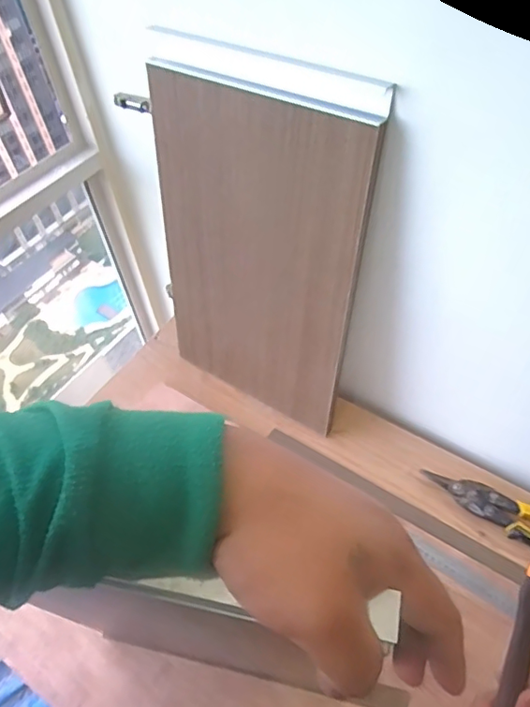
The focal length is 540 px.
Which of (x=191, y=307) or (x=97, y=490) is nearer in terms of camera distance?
(x=97, y=490)

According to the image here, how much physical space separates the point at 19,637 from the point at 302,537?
0.732 m

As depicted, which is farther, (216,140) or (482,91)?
(482,91)

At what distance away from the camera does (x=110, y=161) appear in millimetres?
975

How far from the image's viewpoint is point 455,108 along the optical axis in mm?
921

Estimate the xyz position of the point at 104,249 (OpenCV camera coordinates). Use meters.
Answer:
(-0.323, -0.209, 1.084)

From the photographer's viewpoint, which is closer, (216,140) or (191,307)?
(216,140)

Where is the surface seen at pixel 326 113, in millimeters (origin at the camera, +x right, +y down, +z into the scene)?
(66, -256, 577)

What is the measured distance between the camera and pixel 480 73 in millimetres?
899

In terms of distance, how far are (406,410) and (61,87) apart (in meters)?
0.766

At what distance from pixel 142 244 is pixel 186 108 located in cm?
48.3

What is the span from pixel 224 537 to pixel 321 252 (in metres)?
0.516

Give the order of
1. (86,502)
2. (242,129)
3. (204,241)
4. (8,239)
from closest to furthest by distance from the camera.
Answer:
(86,502) < (242,129) < (204,241) < (8,239)

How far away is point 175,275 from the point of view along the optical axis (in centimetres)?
90.4

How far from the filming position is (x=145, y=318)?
1.230m

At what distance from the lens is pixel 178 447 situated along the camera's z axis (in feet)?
0.716

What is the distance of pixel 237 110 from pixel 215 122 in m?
0.037

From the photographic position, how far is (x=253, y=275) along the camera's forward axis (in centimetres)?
78.7

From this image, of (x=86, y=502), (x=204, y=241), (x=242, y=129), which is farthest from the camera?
(x=204, y=241)

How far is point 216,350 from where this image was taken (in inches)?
37.42

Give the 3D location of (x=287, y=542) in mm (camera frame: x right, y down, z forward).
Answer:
(8, 71, 203)

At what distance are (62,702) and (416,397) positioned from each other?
2.194ft

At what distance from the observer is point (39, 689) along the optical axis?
0.707 m
